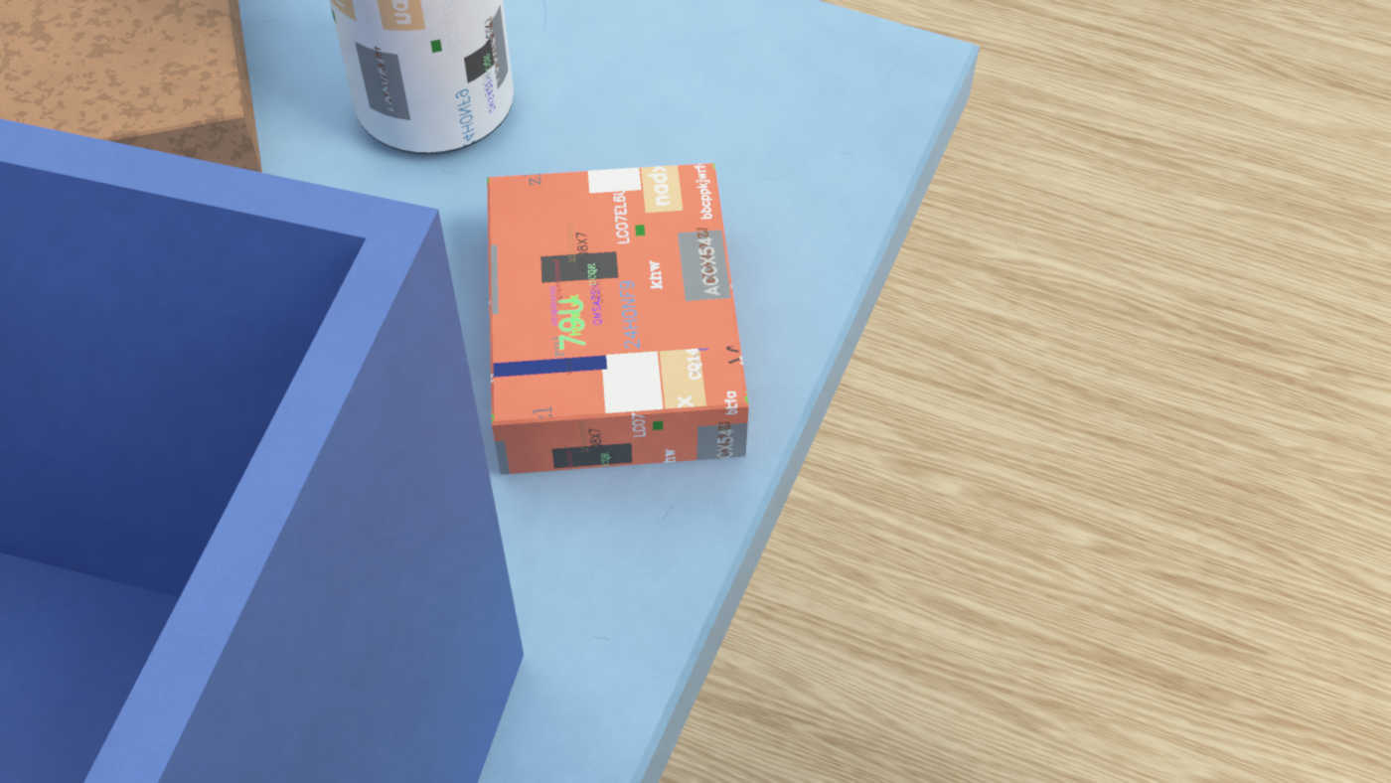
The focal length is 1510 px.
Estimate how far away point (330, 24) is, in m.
0.534
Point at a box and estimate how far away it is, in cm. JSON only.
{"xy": [612, 320], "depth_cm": 42.4}
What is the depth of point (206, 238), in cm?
26.2
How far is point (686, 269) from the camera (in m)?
0.436
